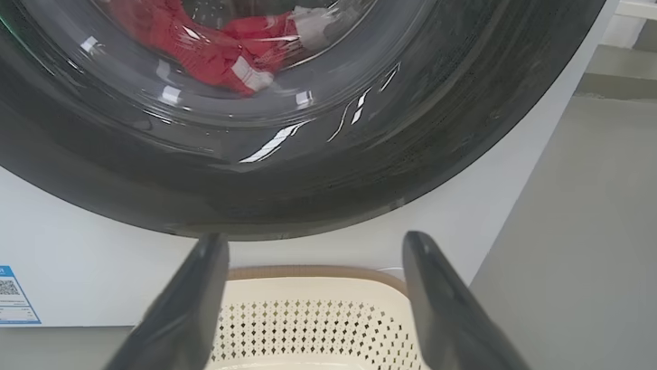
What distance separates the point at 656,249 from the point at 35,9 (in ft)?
3.316

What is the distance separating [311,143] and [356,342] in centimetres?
27.5

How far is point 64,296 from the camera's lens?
45.0 cm

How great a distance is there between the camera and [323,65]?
1.253 ft

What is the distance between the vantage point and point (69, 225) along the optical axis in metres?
0.390

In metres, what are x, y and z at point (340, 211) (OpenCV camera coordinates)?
(0.010, 0.023, 0.379)

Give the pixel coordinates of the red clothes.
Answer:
(187, 41)

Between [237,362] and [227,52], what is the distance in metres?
0.340

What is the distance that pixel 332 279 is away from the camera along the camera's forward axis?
481mm

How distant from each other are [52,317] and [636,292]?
86.0 cm

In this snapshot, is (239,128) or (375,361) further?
(375,361)

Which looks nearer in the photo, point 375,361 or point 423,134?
point 423,134

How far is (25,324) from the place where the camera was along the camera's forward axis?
1.528 feet

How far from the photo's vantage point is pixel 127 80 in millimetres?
355

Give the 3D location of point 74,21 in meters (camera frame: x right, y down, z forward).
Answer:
(-0.192, -0.124, 0.329)

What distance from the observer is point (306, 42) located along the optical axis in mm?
387

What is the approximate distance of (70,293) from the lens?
0.448 meters
